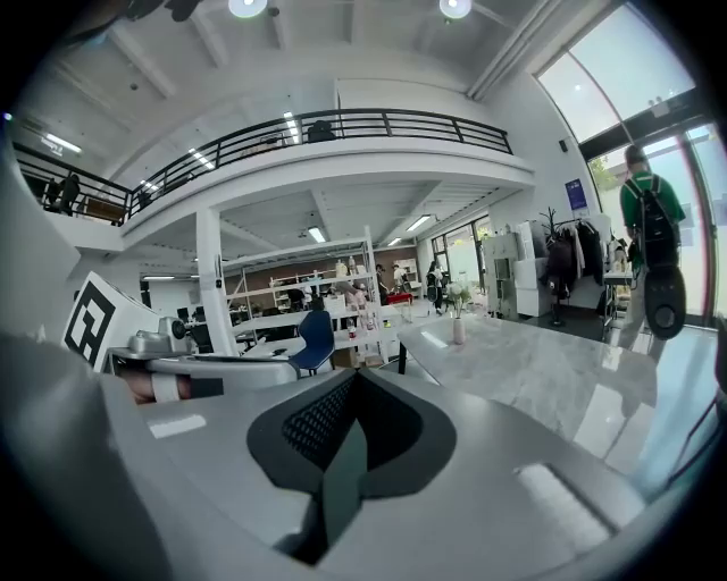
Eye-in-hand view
Operator: Is pixel [437, 203] at a shallower depth than pixel [266, 204]? Reply YES or NO.
Robot: NO
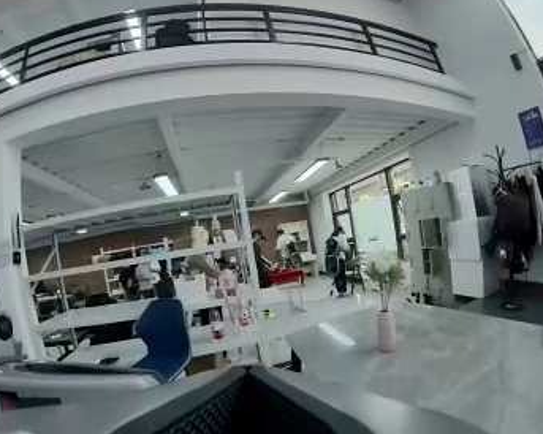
Operator: Is pixel [89, 247] at a shallower depth than pixel [429, 325]? Reply YES or NO.
Robot: NO
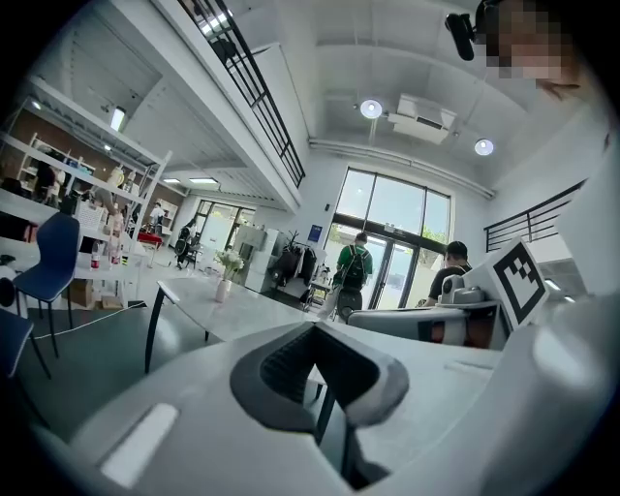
Operator: Is pixel [234, 279] at a shallower depth than pixel [285, 179]? Reply YES or NO.
Robot: NO
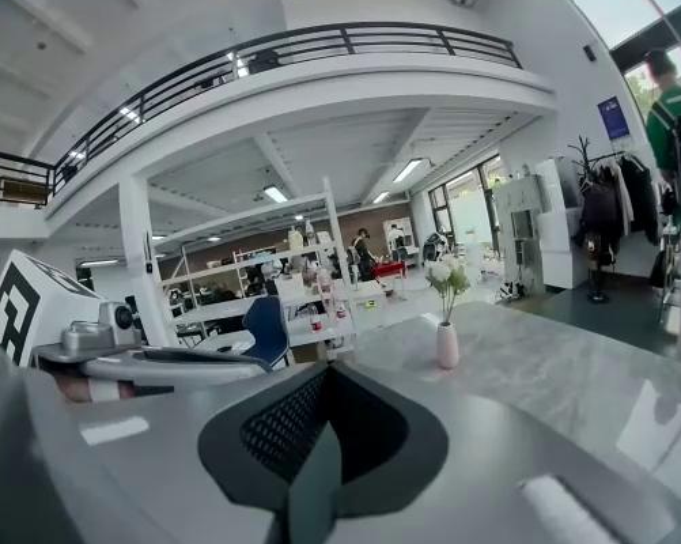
Operator: Is pixel [487, 393] at a shallower depth than pixel [288, 119]? Reply YES or NO.
Robot: YES
